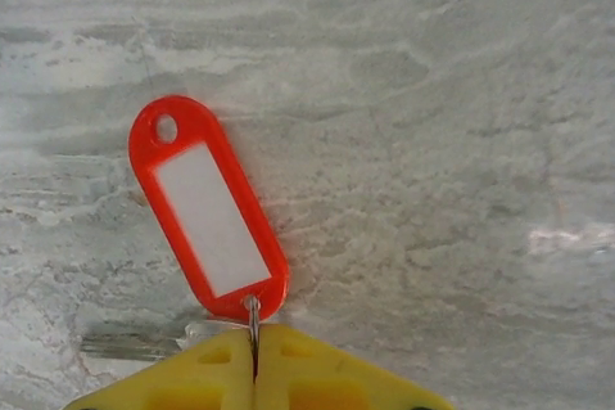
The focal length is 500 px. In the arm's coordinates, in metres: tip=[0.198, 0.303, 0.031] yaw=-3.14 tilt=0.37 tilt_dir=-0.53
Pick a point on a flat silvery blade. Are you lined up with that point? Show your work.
Flat silvery blade: pixel (130, 342)
Going straight down, the gripper lands at: (273, 320)
Gap right in the image ≈ -0.037 m
Gap up in the image ≈ -0.014 m
Image right, in the arm's axes = (cos(yaw), sin(yaw)) = (cos(-3.14), sin(-3.14)) = (-1.000, -0.002)
Image up, in the arm's axes = (-sin(yaw), cos(yaw)) = (0.002, -1.000)
Move = gap right * image right + gap up * image up = -0.037 * (-1.000, -0.002) + (-0.014) * (0.002, -1.000) = (0.037, 0.014) m
Goal = tip + move = (0.198, 0.303) + (0.037, 0.014) = (0.235, 0.317) m
Length of the move = sqrt(0.037^2 + 0.014^2) = 0.040 m
Lined up (within 0.02 m)? 0.040 >= 0.02, so no
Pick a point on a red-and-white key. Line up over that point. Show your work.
Red-and-white key: pixel (209, 211)
Going straight down, the gripper lands at: (273, 320)
Gap right in the image ≈ -0.012 m
Gap up in the image ≈ 0.023 m
Image right, in the arm's axes = (cos(yaw), sin(yaw)) = (cos(-3.14), sin(-3.14)) = (-1.000, -0.002)
Image up, in the arm's axes = (-sin(yaw), cos(yaw)) = (0.002, -1.000)
Move = gap right * image right + gap up * image up = -0.012 * (-1.000, -0.002) + 0.023 * (0.002, -1.000) = (0.012, -0.023) m
Goal = tip + move = (0.198, 0.303) + (0.012, -0.023) = (0.210, 0.280) m
Length of the move = sqrt(0.012^2 + (-0.023)^2) = 0.026 m
Lined up to begin with (within 0.02 m)? 0.026 >= 0.02, so no
